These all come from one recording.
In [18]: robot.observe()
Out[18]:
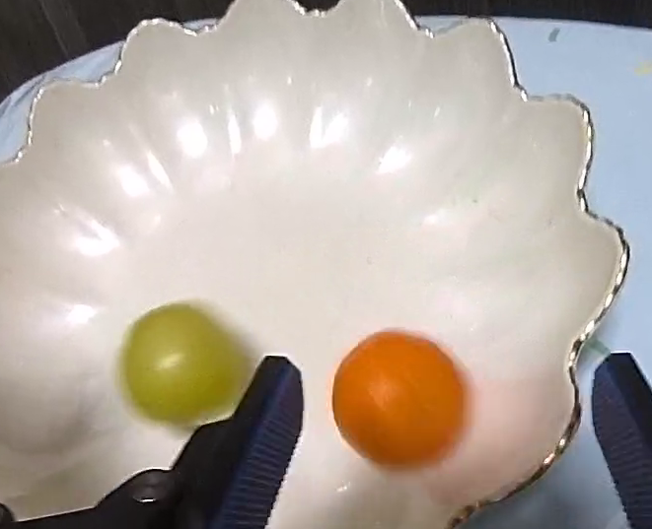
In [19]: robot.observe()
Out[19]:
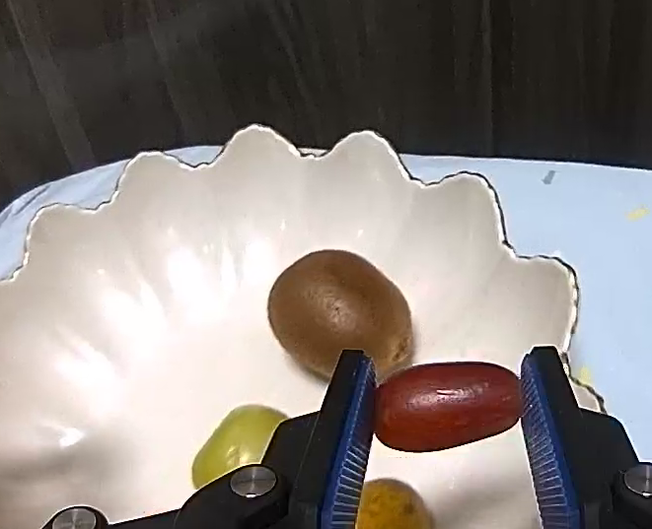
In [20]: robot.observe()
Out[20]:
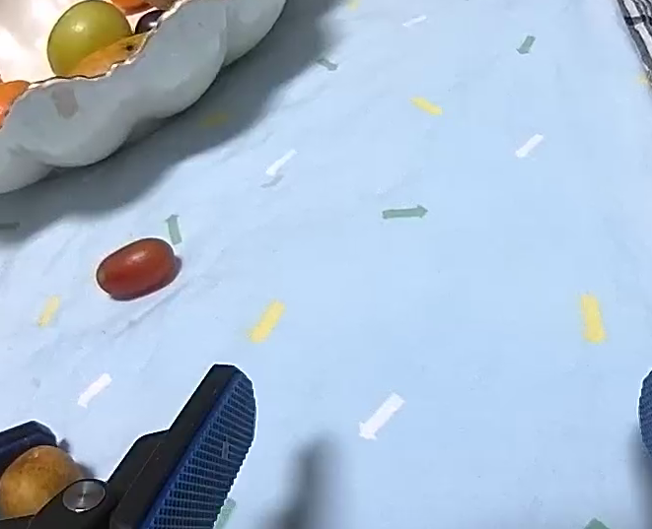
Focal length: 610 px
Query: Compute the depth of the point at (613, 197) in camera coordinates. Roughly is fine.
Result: 18cm
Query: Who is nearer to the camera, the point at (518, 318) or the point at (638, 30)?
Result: the point at (518, 318)
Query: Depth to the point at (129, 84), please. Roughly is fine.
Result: 22cm
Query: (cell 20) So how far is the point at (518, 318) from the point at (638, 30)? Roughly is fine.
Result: 18cm
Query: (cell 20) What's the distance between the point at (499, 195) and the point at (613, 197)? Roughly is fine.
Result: 4cm
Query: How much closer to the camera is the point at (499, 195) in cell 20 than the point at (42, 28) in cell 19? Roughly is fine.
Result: 24cm
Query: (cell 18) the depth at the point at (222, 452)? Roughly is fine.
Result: 9cm
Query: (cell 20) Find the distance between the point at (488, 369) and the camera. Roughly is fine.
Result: 15cm
